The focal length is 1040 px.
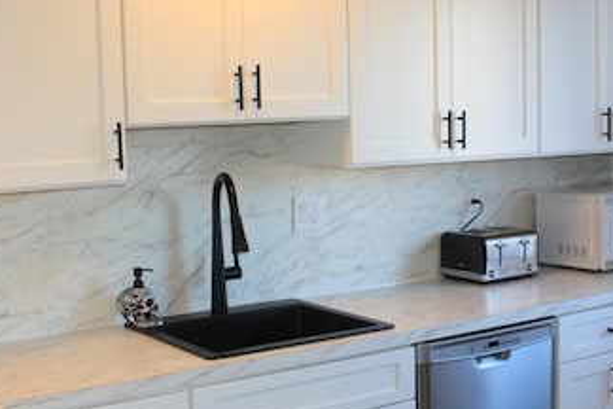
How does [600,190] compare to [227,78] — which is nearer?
[227,78]

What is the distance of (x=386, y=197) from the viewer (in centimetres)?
398

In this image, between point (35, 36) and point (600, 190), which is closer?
point (35, 36)

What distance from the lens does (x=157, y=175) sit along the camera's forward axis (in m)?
3.42

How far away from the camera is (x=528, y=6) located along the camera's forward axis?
3.88 m

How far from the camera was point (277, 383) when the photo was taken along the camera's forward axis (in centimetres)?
295

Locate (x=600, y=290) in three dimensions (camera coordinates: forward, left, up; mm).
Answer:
(3773, -1060, -311)

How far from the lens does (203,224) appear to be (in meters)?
3.52

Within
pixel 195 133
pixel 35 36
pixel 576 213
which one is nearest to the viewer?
pixel 35 36

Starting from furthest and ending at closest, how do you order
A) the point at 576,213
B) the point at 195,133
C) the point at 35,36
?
the point at 576,213 > the point at 195,133 > the point at 35,36

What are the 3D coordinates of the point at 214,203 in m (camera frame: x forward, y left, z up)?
(3.38, 0.30, 0.00)

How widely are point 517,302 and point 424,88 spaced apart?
2.63 ft

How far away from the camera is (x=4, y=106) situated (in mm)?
2814

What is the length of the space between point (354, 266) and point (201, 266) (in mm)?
652

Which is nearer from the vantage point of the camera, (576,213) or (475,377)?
(475,377)

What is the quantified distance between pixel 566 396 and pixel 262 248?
1185 millimetres

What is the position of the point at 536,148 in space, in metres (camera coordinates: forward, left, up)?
(3.97, -0.87, 0.21)

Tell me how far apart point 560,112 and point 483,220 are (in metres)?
0.56

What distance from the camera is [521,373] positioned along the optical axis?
11.4 ft

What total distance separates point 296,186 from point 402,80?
54cm

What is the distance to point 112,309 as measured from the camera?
11.0 feet

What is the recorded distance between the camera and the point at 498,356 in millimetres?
3389

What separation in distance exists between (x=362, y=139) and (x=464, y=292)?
2.46ft
